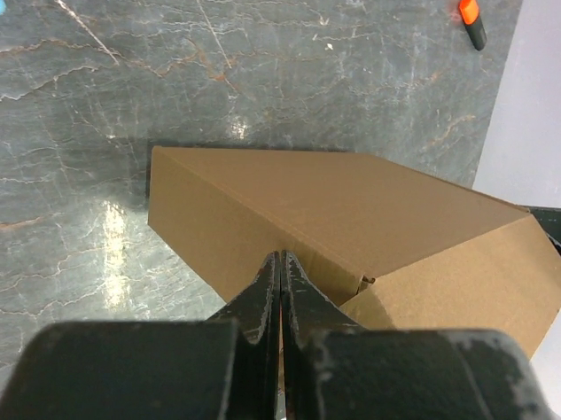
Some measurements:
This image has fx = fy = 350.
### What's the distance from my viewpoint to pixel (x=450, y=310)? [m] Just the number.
0.156

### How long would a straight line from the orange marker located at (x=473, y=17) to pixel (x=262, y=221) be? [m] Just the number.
0.527

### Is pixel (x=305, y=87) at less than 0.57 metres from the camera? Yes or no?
yes

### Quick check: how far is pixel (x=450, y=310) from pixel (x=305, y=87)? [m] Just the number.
0.259

